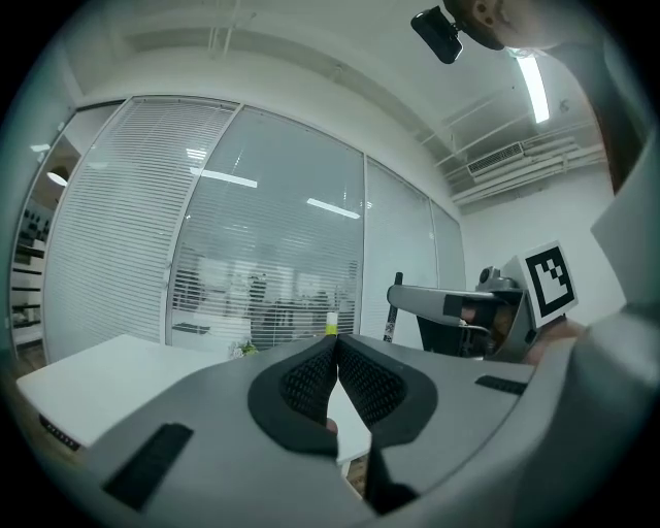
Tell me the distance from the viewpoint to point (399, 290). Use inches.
about 6.1 inches

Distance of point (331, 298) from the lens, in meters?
about 0.896 meters

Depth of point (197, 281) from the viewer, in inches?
about 23.0 inches

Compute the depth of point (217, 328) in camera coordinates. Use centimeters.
about 59.4 centimeters

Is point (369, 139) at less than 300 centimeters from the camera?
yes

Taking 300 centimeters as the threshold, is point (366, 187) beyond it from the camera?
no

